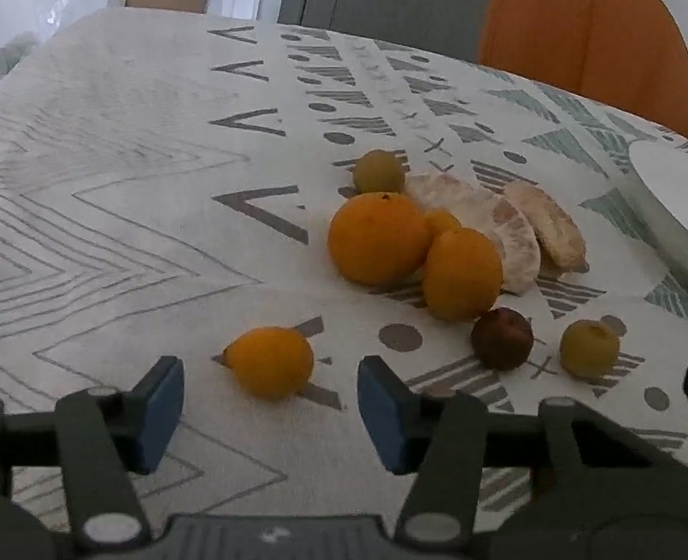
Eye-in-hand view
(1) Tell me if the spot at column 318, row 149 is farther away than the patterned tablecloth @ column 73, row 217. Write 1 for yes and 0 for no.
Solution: 1
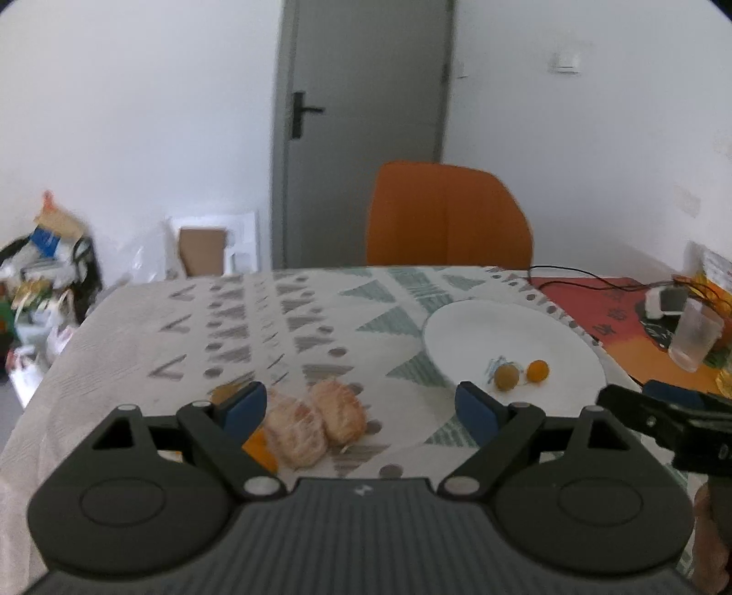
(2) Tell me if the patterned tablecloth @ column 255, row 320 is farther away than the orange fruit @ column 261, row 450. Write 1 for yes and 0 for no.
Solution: 1
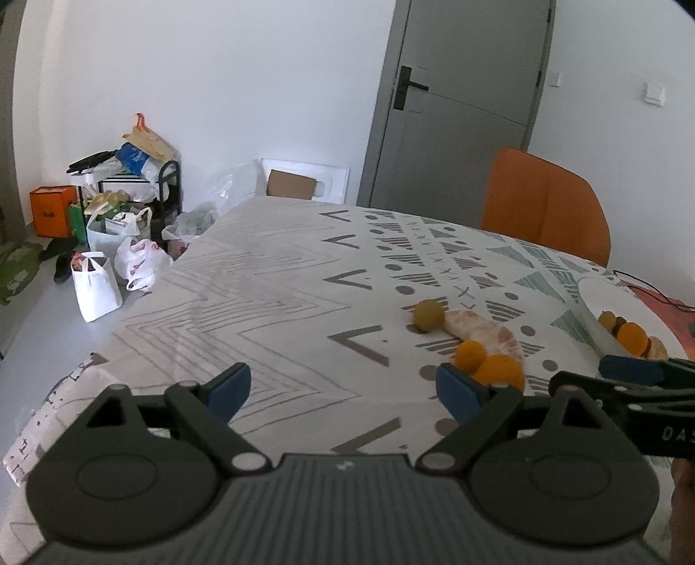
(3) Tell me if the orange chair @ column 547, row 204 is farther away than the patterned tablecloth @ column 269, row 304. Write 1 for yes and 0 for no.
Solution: 1
